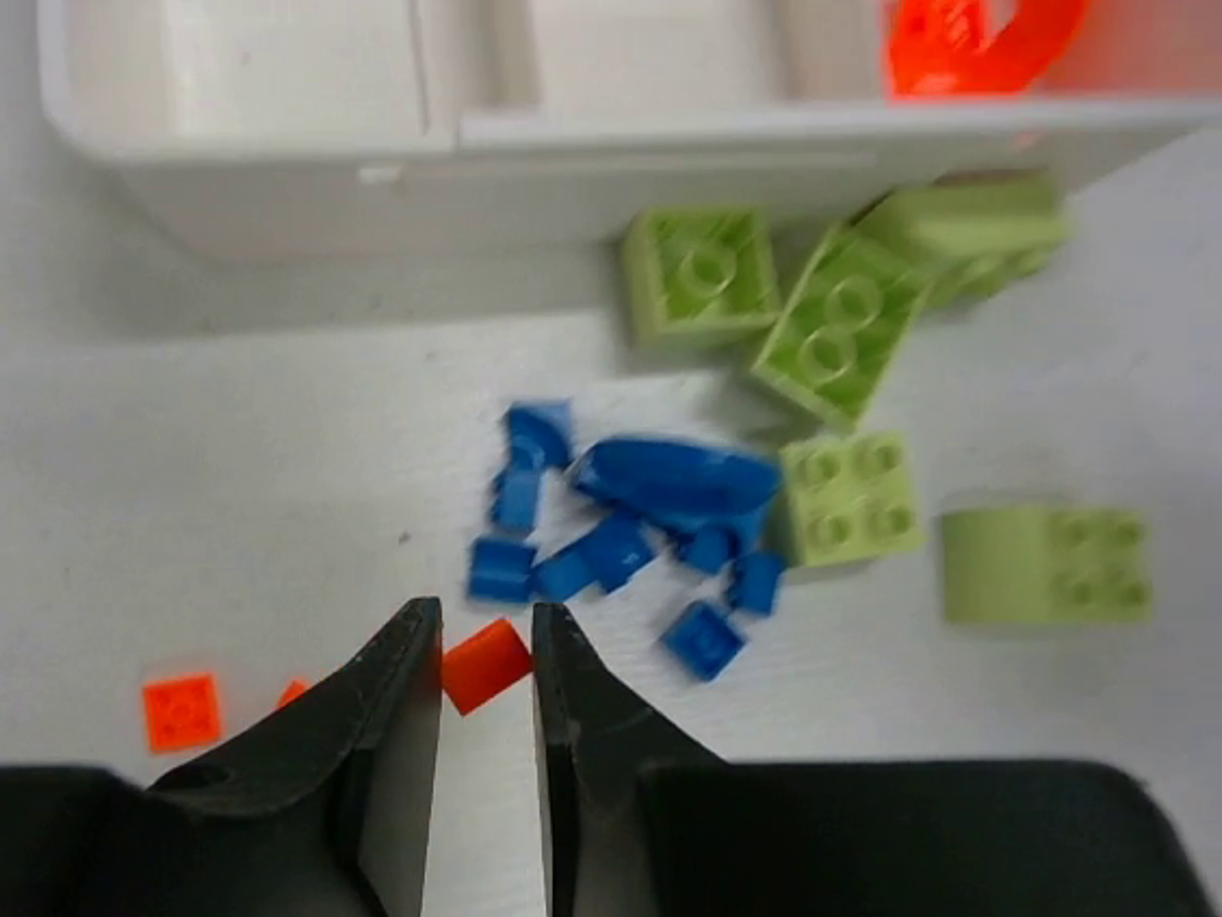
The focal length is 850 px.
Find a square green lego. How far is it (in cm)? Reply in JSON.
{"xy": [698, 265], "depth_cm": 21.8}
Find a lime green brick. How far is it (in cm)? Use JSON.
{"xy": [1028, 564], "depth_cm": 22.3}
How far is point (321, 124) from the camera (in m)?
0.225
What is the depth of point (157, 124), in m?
0.211
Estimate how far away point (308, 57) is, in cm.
22.7
